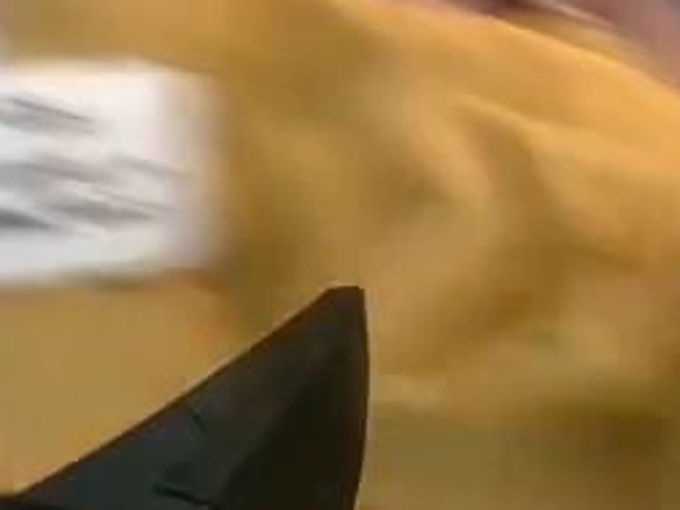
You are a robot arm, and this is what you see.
The estimated depth of the spot at (311, 435) from the camera is 3.2 inches.
The estimated depth of the spot at (640, 419) from the camera is 6.4 inches.
The estimated depth of the spot at (39, 82) from the camera is 7.0 inches.
The estimated depth of the spot at (195, 117) from the camera is 7.0 inches.
The estimated depth of the spot at (41, 182) from the camera is 7.0 inches.
The estimated depth of the spot at (33, 290) from the camera is 7.0 inches.
